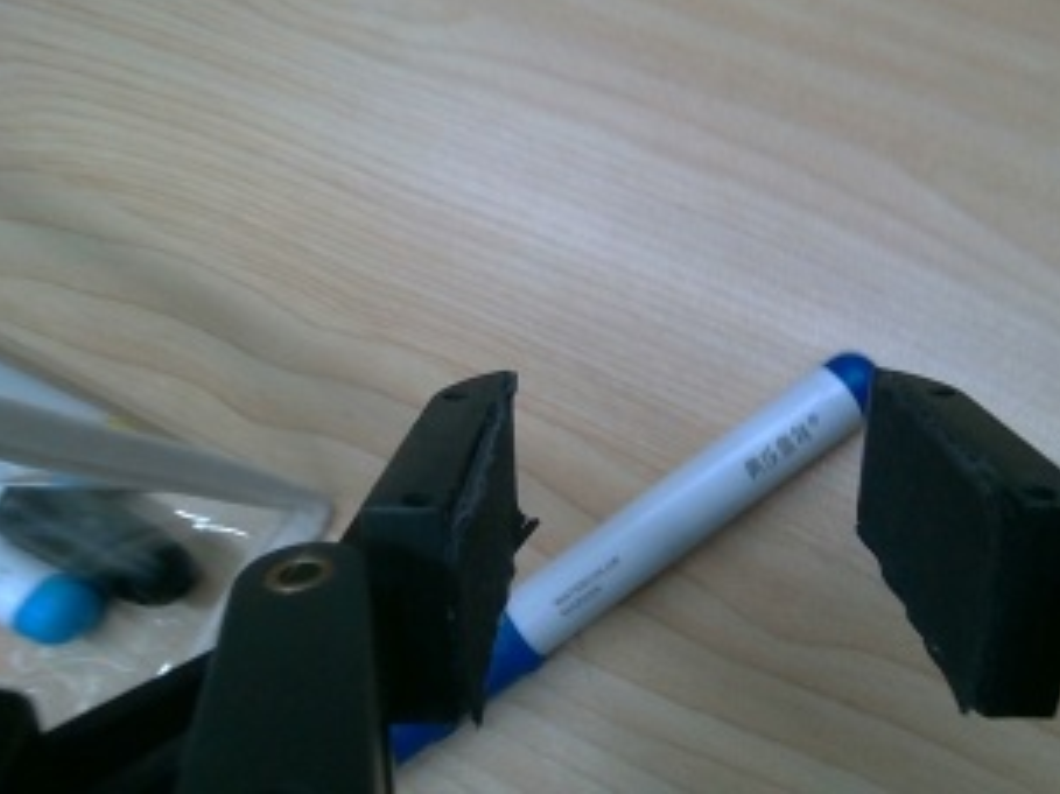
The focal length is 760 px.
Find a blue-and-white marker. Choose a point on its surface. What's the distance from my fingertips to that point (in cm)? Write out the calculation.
Where the fingertips would meet: pixel (685, 418), depth ≈ 11.2 cm
Blue-and-white marker: pixel (690, 494), depth ≈ 15.5 cm
Ahead = object depth − fingertip depth = 15.5 − 11.2 = 4.3 cm
Right of the fingertips ≈ 0.5 cm
Down from the fingertips ≈ 1.8 cm
Distance = √(ahead² + right² + down²) = √(4.3² + 0.5² + 1.8²) = 4.7 cm
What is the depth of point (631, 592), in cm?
16.0
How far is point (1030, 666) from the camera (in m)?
0.07
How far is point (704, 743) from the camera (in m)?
0.15
